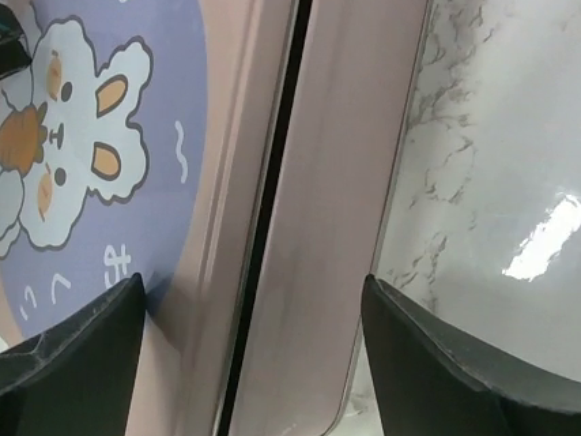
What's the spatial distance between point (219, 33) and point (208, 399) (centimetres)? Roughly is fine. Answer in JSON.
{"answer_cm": 9}
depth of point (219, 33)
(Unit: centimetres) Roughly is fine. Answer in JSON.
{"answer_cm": 13}
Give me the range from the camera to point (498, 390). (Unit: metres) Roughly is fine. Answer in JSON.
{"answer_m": 0.07}
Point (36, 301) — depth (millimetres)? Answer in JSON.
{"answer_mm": 197}
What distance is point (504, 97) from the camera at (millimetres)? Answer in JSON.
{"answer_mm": 159}
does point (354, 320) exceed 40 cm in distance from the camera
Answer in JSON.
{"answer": false}
